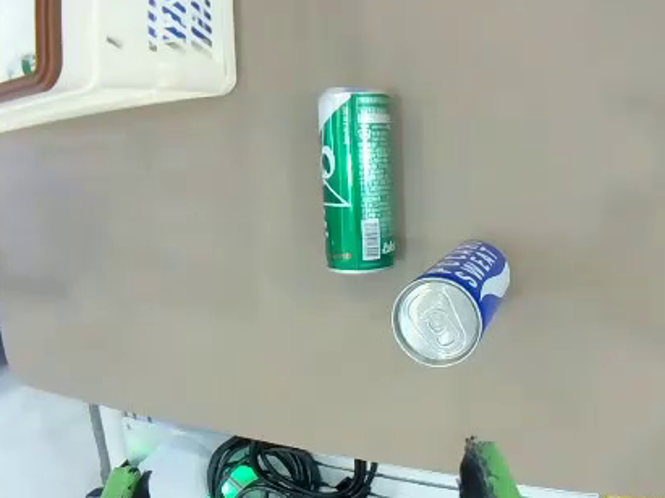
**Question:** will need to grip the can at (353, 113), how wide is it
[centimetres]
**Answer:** About 4.9 centimetres, judging by the image.

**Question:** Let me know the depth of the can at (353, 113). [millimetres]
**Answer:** Close to 375 millimetres.

